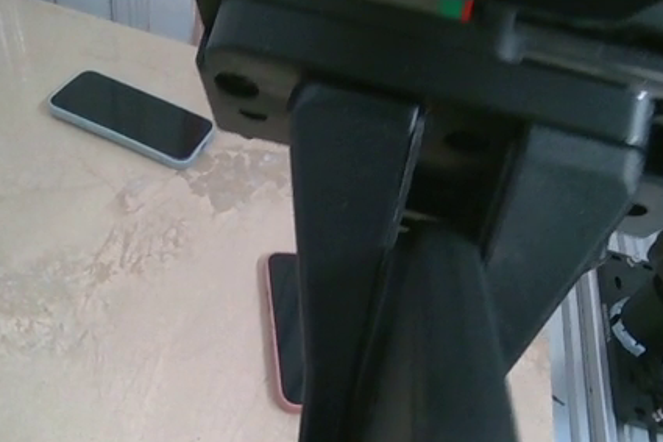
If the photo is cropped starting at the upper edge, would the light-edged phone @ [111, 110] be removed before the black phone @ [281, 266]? yes
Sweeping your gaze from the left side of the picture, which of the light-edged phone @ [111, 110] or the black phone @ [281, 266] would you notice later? the black phone
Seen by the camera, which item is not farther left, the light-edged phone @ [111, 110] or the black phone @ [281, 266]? the black phone
